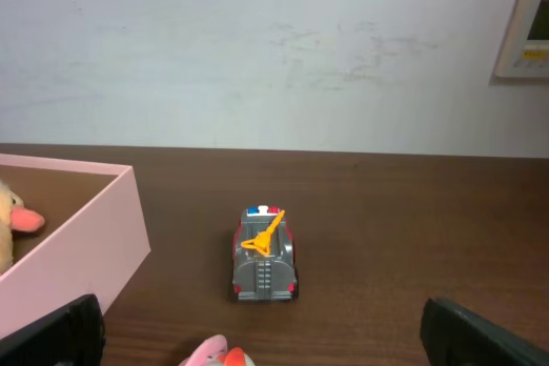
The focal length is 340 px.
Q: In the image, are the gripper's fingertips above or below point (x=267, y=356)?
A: above
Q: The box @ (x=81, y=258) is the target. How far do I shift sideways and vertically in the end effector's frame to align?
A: 142 millimeters to the left, then 85 millimeters down
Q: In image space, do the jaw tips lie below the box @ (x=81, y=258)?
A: yes
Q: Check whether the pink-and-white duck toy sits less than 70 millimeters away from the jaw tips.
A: no
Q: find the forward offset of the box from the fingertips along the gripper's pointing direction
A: roughly 141 millimeters
